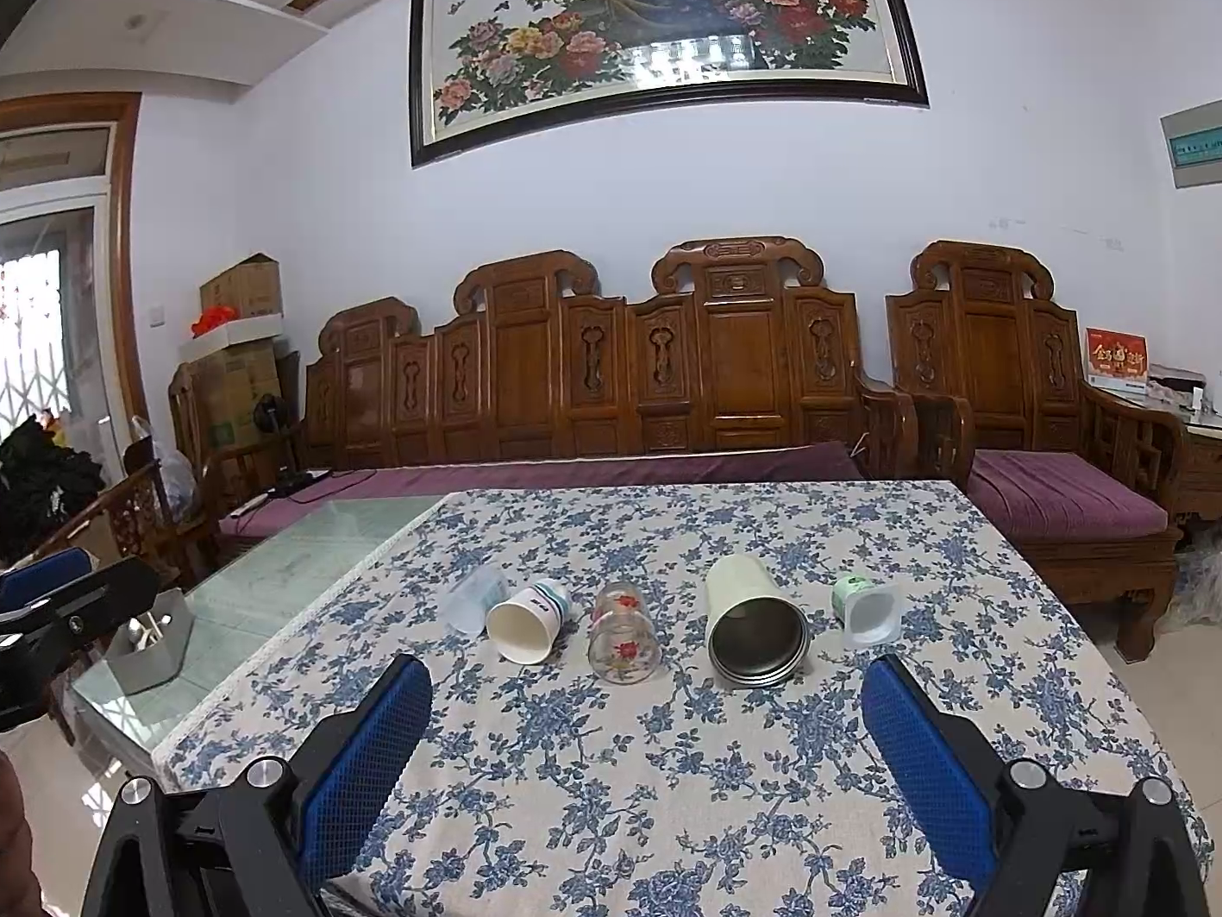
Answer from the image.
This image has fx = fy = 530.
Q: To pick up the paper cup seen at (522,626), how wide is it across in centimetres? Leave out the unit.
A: 6.5
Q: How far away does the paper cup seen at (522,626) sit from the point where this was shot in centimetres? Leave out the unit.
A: 50.9
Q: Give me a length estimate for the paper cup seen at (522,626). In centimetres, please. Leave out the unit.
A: 9.1
